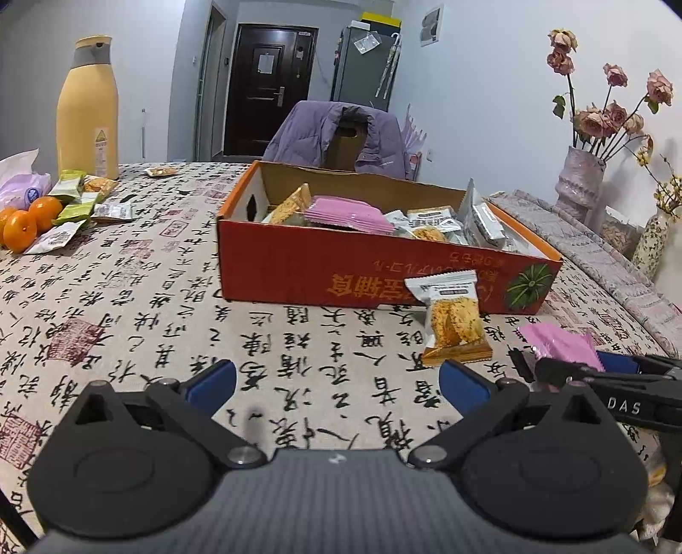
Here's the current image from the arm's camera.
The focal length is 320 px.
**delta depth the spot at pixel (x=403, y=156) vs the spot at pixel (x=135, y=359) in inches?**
The spot at pixel (x=403, y=156) sits deeper in the scene than the spot at pixel (x=135, y=359), by 42.9 inches.

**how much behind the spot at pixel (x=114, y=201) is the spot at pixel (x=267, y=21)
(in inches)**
Subtracting the depth of the spot at pixel (x=114, y=201) from that of the spot at pixel (x=267, y=21) gives 113.8 inches.

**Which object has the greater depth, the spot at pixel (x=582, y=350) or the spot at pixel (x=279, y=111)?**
Between the spot at pixel (x=279, y=111) and the spot at pixel (x=582, y=350), the one that lies farther from the camera is the spot at pixel (x=279, y=111).

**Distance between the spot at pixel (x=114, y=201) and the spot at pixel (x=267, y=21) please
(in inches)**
The spot at pixel (x=114, y=201) and the spot at pixel (x=267, y=21) sit about 183.5 inches from each other.

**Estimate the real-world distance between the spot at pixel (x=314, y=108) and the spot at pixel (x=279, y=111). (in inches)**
The real-world distance between the spot at pixel (x=314, y=108) and the spot at pixel (x=279, y=111) is approximately 140.2 inches.

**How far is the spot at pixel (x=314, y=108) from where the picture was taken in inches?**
The spot at pixel (x=314, y=108) has a depth from the camera of 45.2 inches.

